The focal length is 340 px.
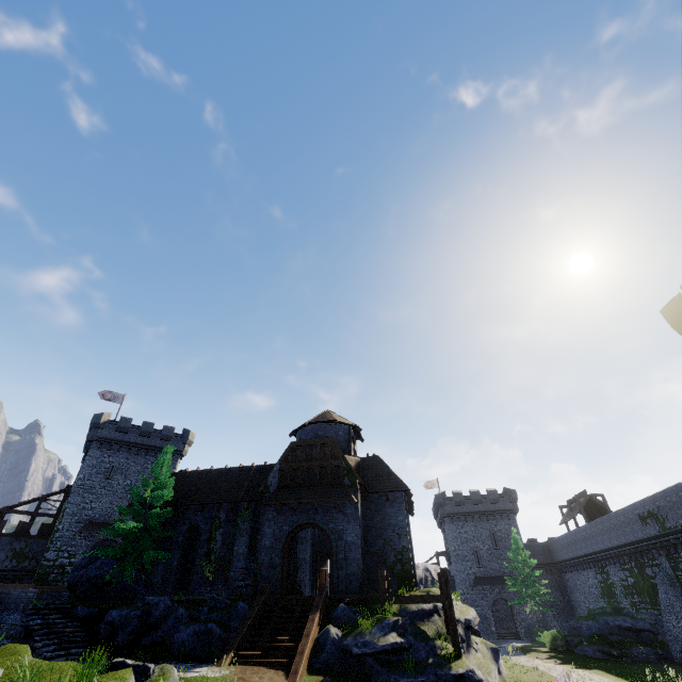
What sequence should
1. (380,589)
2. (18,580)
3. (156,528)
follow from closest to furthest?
(380,589) → (156,528) → (18,580)

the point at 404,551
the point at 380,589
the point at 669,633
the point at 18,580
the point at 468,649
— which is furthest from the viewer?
the point at 18,580

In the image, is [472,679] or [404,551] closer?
[472,679]

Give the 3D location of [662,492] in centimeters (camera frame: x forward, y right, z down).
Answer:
(2572, 2423, 1145)

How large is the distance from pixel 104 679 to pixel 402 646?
1060cm

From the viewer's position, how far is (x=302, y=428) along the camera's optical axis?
2934cm

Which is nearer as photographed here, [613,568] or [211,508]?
[211,508]

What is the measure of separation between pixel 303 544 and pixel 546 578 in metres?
40.1

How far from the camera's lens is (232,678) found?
11.4m

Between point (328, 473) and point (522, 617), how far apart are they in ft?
132

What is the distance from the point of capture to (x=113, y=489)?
3869cm

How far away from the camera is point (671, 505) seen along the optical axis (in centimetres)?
2495

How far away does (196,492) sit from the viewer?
2680 cm

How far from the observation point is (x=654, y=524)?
26.9 meters

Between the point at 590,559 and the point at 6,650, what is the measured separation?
49.4 m

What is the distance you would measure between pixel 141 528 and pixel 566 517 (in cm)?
4741

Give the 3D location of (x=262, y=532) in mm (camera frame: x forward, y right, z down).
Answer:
(21328, -4899, 11964)

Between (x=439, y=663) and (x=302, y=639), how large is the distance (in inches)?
224

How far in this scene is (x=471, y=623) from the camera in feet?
61.3

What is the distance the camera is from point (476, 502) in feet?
166

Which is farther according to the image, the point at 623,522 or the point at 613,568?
the point at 613,568

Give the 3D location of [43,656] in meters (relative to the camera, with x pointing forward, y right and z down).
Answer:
(13.73, -12.00, 12.73)

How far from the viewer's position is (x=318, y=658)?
13.3m
